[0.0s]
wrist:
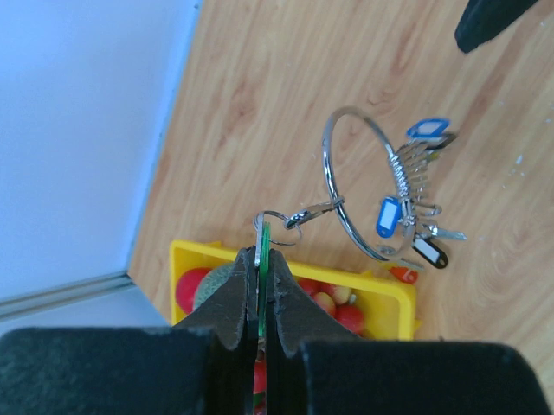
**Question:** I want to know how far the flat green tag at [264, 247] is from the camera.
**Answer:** Roughly 12.5 cm.

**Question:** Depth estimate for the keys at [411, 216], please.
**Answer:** Roughly 39.6 cm.

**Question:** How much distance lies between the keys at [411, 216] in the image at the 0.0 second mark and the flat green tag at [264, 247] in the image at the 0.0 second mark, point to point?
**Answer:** Roughly 30.8 cm.

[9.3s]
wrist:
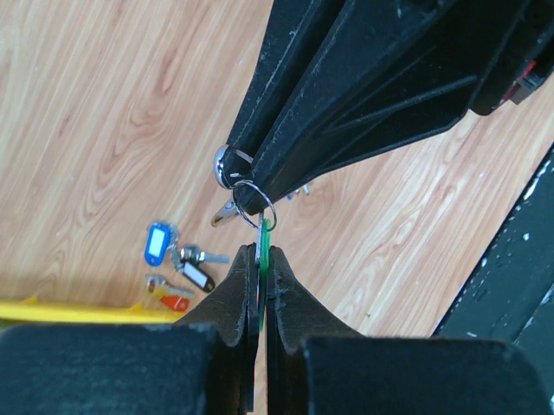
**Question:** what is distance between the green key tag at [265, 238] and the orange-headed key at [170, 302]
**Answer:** Roughly 30.1 cm.

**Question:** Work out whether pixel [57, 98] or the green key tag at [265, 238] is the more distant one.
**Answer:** Pixel [57, 98].

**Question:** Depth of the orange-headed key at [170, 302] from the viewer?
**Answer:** Roughly 39.2 cm.

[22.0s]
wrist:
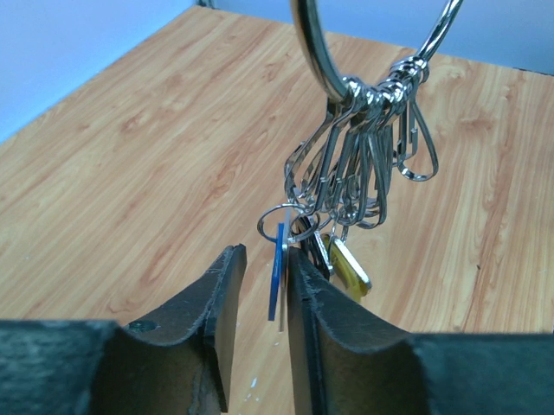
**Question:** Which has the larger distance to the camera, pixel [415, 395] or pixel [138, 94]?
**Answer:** Pixel [138, 94].

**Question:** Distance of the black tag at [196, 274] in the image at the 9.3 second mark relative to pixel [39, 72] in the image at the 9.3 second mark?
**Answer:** Roughly 28.0 cm.

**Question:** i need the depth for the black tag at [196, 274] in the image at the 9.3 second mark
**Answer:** Roughly 38.1 cm.

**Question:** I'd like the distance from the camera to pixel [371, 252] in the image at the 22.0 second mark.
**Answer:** Roughly 38.9 cm.

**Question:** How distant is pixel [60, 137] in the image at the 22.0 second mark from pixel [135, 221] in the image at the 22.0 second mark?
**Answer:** Roughly 21.6 cm.

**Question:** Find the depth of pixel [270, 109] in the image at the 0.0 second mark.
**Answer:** Roughly 51.1 cm.

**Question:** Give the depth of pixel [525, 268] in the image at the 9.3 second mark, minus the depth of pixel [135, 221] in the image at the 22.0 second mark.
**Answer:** -7.4 cm.

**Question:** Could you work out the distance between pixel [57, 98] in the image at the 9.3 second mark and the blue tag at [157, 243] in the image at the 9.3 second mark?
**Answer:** Roughly 19.4 cm.

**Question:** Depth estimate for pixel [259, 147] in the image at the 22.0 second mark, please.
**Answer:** Roughly 49.8 cm.

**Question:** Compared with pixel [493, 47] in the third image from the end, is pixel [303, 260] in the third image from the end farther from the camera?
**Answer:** Yes.

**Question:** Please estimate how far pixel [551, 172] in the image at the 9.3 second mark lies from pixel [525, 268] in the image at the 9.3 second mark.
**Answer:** Roughly 9.1 cm.

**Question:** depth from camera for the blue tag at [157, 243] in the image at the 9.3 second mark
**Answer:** Roughly 38.6 cm.

